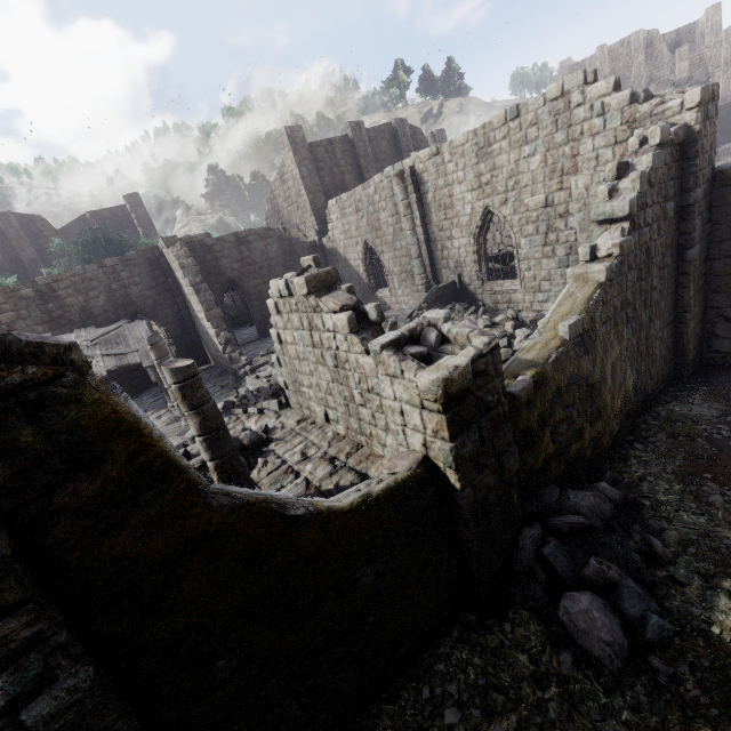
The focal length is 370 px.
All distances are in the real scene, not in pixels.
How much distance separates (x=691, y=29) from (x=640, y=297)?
269 feet

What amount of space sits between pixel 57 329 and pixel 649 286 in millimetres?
23985

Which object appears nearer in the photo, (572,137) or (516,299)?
(572,137)

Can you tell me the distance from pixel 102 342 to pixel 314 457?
12.7 m

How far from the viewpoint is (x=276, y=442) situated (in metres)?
9.82

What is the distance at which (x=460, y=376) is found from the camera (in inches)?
193

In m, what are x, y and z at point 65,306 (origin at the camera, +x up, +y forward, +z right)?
(2.91, 18.09, -14.84)

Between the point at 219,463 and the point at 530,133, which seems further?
the point at 530,133

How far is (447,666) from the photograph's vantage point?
5371 millimetres

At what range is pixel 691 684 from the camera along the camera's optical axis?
4.66 meters

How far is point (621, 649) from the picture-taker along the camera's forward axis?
510 cm

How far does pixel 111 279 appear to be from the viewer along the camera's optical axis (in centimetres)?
1897

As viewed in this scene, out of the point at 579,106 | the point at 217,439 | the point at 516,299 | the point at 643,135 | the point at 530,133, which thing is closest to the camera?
the point at 217,439

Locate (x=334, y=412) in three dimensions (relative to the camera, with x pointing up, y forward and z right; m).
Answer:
(-1.17, 8.98, -0.77)

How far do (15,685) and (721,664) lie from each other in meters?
7.73

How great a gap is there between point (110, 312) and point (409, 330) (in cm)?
1944

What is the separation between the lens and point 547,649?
543 cm

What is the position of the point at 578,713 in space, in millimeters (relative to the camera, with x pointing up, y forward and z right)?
(-4468, 4695, 2736)

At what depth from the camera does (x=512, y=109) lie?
1188 centimetres

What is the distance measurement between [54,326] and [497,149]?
69.9 ft

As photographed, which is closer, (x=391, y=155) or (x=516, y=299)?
(x=516, y=299)

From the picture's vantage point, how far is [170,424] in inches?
529

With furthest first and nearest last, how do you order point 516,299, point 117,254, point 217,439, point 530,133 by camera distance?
1. point 117,254
2. point 516,299
3. point 530,133
4. point 217,439
